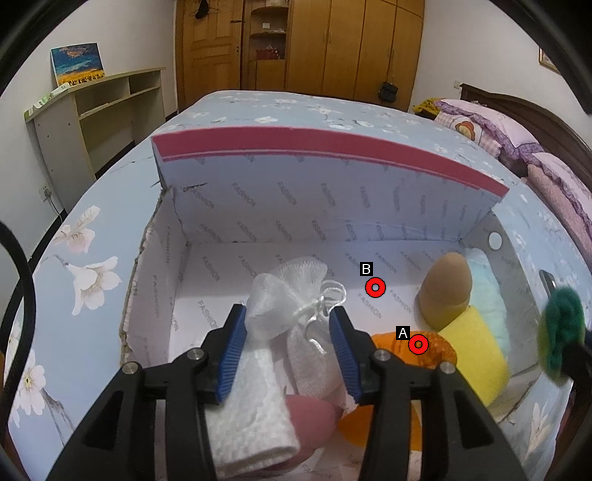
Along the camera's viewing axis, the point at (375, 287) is 15.5 centimeters out.
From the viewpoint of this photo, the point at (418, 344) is 9.1 centimeters away.
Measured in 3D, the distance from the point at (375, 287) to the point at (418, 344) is 6.7 centimeters.
